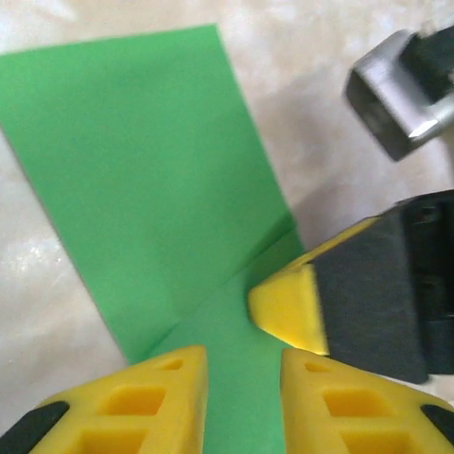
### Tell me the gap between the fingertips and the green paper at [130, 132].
91 millimeters

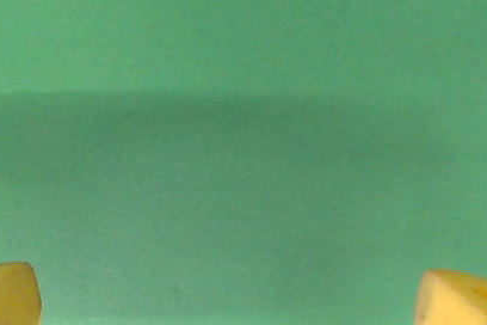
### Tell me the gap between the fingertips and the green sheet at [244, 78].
46 millimeters

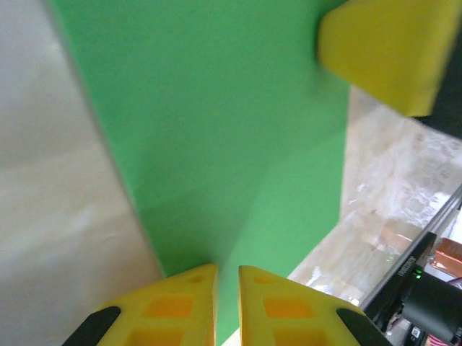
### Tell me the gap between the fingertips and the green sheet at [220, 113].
54 millimeters

